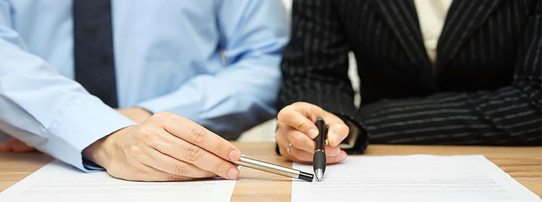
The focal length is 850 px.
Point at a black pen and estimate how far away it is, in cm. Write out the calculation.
Pixel: (320, 150)
Opposite edges: (319, 181), (321, 118)
Apparent span = √((321 − 319)² + (181 − 118)²) = 63 px
Physical span ≈ 7.4 cm
Distance from the camera = focal length × physical span / apparent span = 850 × 7.4 / 63 = 99.8 cm
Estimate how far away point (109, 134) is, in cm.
103.6
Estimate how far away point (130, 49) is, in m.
1.298
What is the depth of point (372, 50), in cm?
135.0
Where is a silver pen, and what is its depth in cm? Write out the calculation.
Pixel: (273, 168)
Opposite edges: (233, 161), (312, 178)
Apparent span = √((312 − 233)² + (178 − 161)²) = 81 px
Physical span ≈ 9.1 cm
Distance from the camera = focal length × physical span / apparent span = 850 × 9.1 / 81 = 95.5 cm
